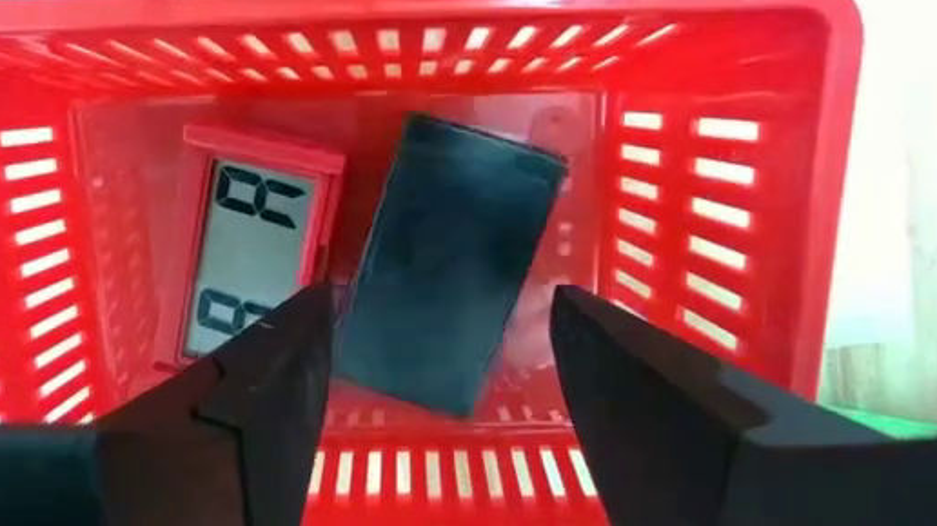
Counting objects from the left edge of the photo, would the flat black rectangle be counted before the red-framed display? Answer in JSON. -> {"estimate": "no"}
Does nudging the red-framed display on its left side, as the camera sees it, move it farther or closer, relative to the flat black rectangle? Answer in JSON. -> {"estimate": "closer"}
